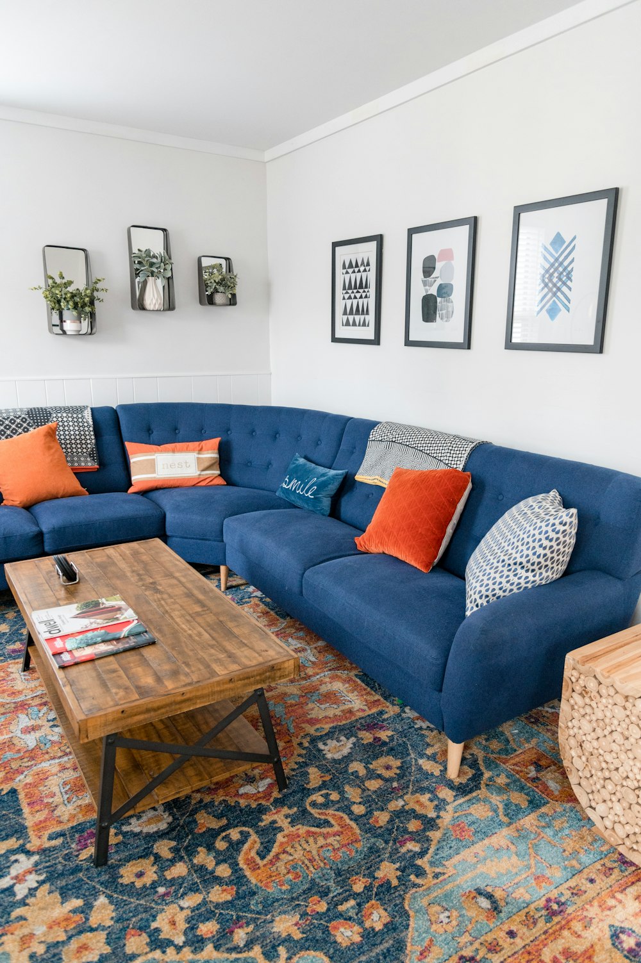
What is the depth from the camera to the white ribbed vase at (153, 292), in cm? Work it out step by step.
Edge pixels: (153, 277), (152, 310)
True size across the view ≈ 20.8 cm
Size in pixels = √((153 - 152)² + (310 - 277)²) = 33 px
Focal length ≈ 650 px
Distance from the camera = focal length · true size / size in pixels = 650 · 20.8 / 33 = 409.7 cm
